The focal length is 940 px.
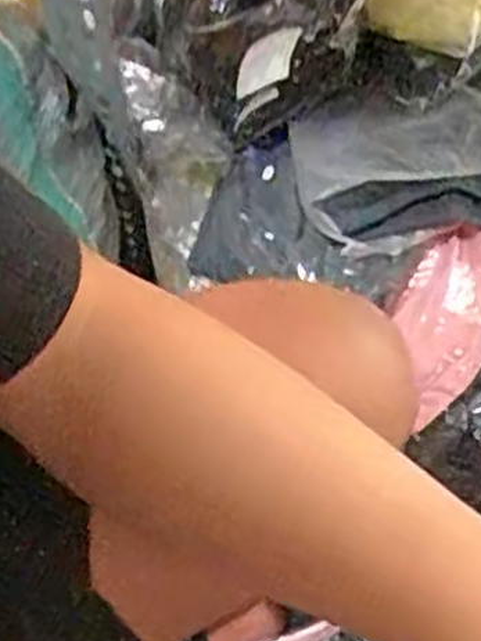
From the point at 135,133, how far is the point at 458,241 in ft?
0.905

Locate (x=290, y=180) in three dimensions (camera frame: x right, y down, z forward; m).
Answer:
(0.042, -0.115, 0.810)

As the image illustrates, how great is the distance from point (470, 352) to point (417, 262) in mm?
84

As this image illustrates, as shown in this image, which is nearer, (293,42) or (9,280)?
(9,280)

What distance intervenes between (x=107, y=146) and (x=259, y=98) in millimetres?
136

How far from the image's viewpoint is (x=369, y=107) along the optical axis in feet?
2.503

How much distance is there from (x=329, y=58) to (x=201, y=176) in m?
0.174

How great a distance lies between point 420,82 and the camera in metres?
0.759

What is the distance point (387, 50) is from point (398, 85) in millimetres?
28

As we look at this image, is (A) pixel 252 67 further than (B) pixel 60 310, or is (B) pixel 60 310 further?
(A) pixel 252 67

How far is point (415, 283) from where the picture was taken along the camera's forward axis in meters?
0.774

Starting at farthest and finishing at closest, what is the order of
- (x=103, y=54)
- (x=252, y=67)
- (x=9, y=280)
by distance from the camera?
(x=252, y=67)
(x=103, y=54)
(x=9, y=280)

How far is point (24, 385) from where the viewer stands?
0.357 metres

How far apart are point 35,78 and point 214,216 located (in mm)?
223

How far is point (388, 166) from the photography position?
739 mm

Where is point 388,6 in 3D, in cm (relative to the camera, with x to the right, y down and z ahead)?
(11.9, -24.7, 79.0)

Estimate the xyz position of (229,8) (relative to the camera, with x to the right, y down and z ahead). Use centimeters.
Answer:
(-0.9, -26.2, 84.8)

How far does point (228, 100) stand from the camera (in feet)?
2.820

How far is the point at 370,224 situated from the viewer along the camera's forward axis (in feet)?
2.535

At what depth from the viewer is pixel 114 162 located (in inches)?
31.43

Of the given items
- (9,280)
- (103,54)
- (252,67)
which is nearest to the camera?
(9,280)

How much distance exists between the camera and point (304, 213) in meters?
0.777
